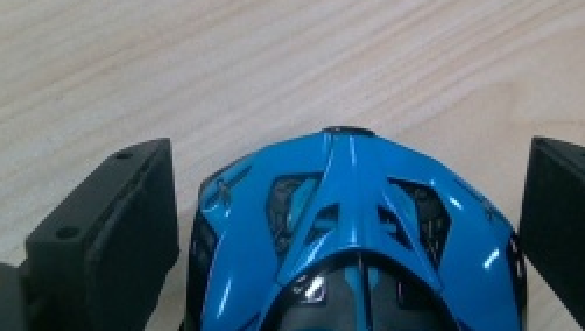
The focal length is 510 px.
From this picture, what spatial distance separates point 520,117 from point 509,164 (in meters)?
0.016

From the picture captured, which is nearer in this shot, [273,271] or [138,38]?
[273,271]

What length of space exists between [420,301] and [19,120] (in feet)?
0.342

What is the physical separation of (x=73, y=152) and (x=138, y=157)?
0.046 m

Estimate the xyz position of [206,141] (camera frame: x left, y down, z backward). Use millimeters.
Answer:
(22, -6, -129)

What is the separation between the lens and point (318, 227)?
81 mm

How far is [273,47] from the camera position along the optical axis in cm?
14.1

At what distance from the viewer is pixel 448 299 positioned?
0.076m

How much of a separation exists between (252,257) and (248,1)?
0.091 m

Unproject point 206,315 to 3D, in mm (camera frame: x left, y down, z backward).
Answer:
(13, 22, -77)

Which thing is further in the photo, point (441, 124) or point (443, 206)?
point (441, 124)

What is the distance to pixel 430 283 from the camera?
7.6 cm

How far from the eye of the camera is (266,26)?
143mm

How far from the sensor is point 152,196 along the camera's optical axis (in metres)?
0.084

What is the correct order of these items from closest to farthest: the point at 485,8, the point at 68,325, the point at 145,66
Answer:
the point at 68,325, the point at 145,66, the point at 485,8

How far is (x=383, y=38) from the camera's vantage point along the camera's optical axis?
0.483 feet

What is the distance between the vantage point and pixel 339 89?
0.457ft

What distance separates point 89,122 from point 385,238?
8.4 cm

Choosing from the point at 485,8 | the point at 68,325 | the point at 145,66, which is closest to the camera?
the point at 68,325

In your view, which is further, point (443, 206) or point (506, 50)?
point (506, 50)

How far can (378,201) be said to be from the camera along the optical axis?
0.083m

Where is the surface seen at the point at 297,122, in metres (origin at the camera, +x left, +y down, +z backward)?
(-0.001, -0.012, -0.134)

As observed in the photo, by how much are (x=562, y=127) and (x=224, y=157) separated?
97mm
